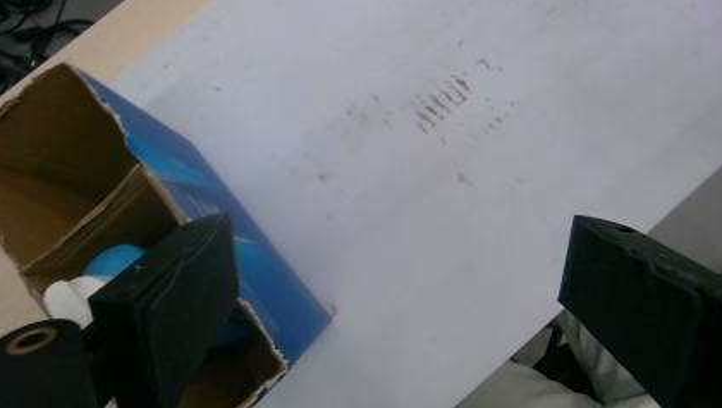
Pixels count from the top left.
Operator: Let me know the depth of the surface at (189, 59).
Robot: 418 mm
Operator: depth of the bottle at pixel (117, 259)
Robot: 222 mm
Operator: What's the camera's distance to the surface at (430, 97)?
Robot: 400 mm
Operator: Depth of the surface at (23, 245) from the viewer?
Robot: 236 mm
